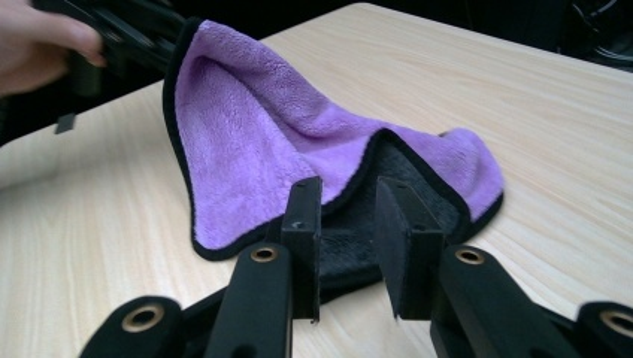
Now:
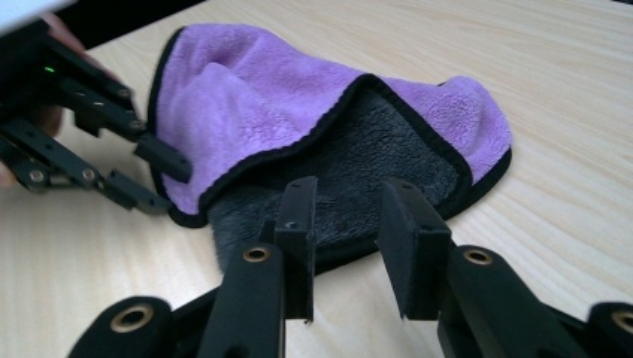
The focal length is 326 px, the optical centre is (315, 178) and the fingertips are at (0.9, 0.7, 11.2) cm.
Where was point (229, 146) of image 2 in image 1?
[267, 193]
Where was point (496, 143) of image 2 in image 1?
[490, 187]
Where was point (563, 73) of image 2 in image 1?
[549, 126]
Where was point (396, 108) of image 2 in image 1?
[405, 155]
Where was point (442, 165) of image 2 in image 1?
[445, 205]
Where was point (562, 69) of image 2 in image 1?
[548, 122]
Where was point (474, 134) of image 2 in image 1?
[471, 180]
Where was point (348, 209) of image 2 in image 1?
[367, 241]
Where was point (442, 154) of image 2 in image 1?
[445, 195]
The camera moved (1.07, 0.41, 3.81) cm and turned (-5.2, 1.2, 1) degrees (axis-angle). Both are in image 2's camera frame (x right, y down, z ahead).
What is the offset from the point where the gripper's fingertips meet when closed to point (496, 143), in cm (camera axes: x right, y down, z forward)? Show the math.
In image 1: (490, 187)
Lens distortion: small
Without the rotation = (490, 187) rotated by (5.2, -1.2, -1) degrees = (482, 154)
Disparity in x = 482 - 496 = -14 px
Pixels from centre = 482 - 315 = 167 px
Depth = (focal length * move right - pixels from centre * move ahead) / disparity = (326 * 1.07 - 167 * 3.81) / (-14) = (348.82 - 636.27) / (-14) = -287.45 / (-14) = 20.5 cm
Right of the camera = (x - centre x) * depth / focal length = (496 - 315) * 20.5 / 326 = 11.4 cm
Down from the camera = (y - centre y) * depth / focal length = (143 - 178) * 20.5 / 326 = -2.2 cm
Offset = (right, down, depth) - fingertips = (11.4, -2.2, 20.5) - (0.9, 0.7, 11.2) = (10.5, -2.9, 9.3) cm
Between the fingers? no
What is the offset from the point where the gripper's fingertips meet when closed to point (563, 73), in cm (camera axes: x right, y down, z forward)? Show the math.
In image 1: (549, 126)
Lens distortion: small
Without the rotation = (549, 126) rotated by (5.2, -1.2, -1) degrees = (542, 92)
Disparity in x = 542 - 563 = -21 px
Pixels from centre = 542 - 315 = 227 px
Depth = (focal length * move right - pixels from centre * move ahead) / disparity = (326 * 1.07 - 227 * 3.81) / (-21) = (348.82 - 864.87) / (-21) = -516.05 / (-21) = 24.6 cm
Right of the camera: about 18.9 cm
Down from the camera: about -8.0 cm
Offset = (right, down, depth) - fingertips = (18.9, -8.0, 24.6) - (0.9, 0.7, 11.2) = (18.0, -8.7, 13.4) cm
Between the fingers? no
